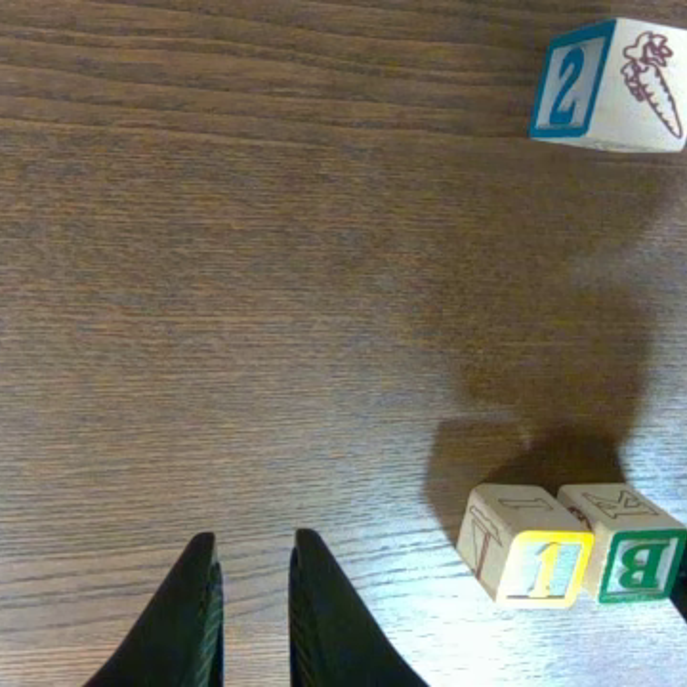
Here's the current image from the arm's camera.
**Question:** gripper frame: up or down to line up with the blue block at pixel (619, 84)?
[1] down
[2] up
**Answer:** 2

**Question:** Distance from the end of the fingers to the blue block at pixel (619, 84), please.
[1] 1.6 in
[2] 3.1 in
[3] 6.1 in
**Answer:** 3

